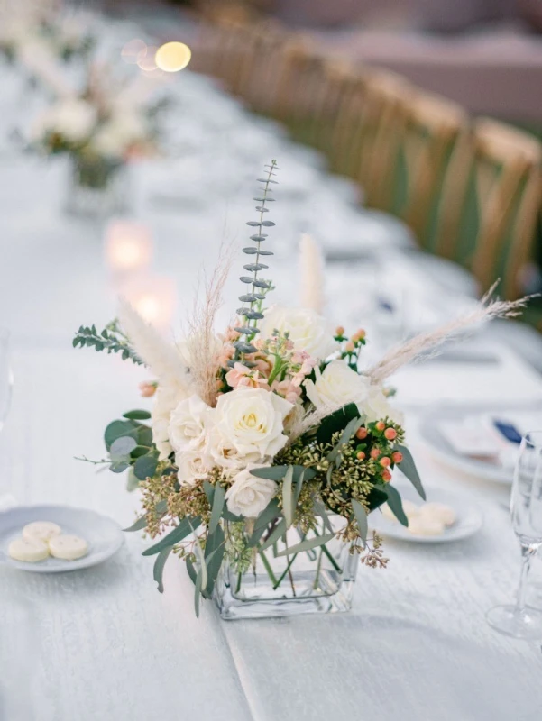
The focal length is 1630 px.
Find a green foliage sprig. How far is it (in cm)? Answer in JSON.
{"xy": [254, 269], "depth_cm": 136.0}
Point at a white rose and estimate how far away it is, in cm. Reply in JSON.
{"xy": [248, 426], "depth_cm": 134.8}
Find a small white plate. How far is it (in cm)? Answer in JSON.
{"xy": [436, 496], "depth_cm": 169.2}
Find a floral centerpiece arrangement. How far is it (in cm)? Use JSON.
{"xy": [264, 442], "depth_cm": 135.0}
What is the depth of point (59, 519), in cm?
155.9
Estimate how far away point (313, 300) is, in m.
1.504
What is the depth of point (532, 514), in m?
1.436
